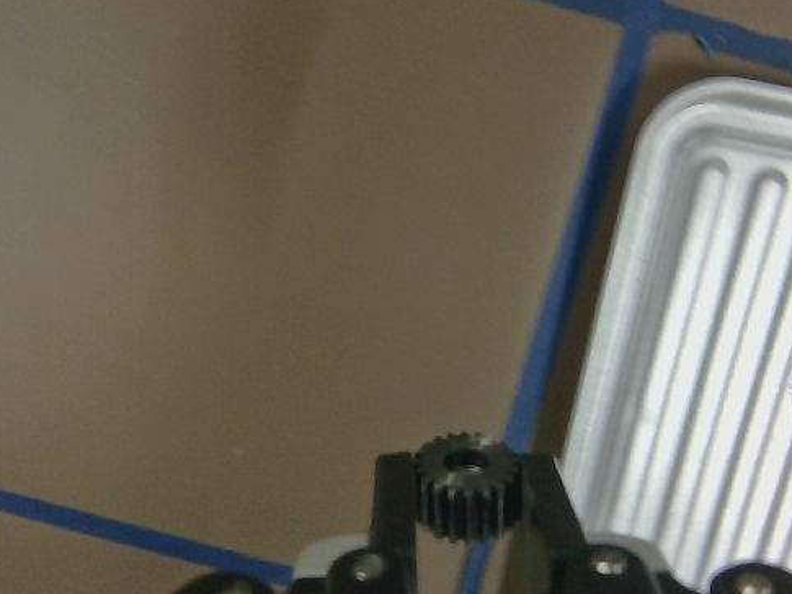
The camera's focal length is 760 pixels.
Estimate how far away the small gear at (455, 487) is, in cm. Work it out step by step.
True size ≈ 1.8 cm
Opposite edges: (418, 490), (518, 484)
Size in the image = √((518 - 418)² + (490 - 484)²) = 100 px
Depth = focal length × true size / size in the image = 760 × 1.8 / 100 = 13.7 cm
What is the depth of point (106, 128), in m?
0.263
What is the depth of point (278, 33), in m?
0.253
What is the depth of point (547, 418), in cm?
28.0
